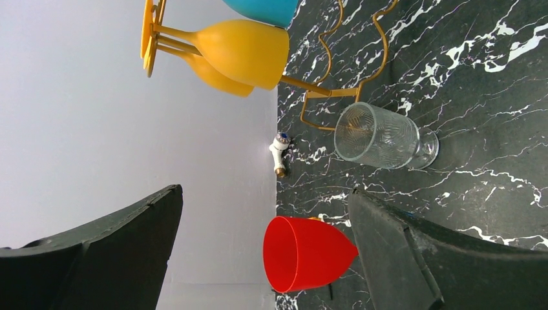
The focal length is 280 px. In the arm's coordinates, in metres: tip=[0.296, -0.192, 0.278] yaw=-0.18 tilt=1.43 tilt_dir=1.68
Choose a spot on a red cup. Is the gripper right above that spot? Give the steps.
Red cup: at (309, 251)
Where the gripper would land: (515, 223)
Offset right in the image ~ -0.123 m
Offset up in the image ~ -0.022 m
Image right, in the arm's axes = (cos(yaw), sin(yaw)) = (cos(-0.18), sin(-0.18)) = (0.984, -0.179)
Image up, in the arm's axes = (-sin(yaw), cos(yaw)) = (0.179, 0.984)
Move = offset right * image right + offset up * image up = -0.123 * (0.984, -0.179) + (-0.022) * (0.179, 0.984) = (-0.125, 0.000) m
Goal = tip + move = (0.296, -0.192) + (-0.125, 0.000) = (0.171, -0.192) m
Distance to move = sqrt((-0.125)**2 + 0.000**2) = 0.125 m
Lined up (within 0.02 m)? 0.125 >= 0.02, so no
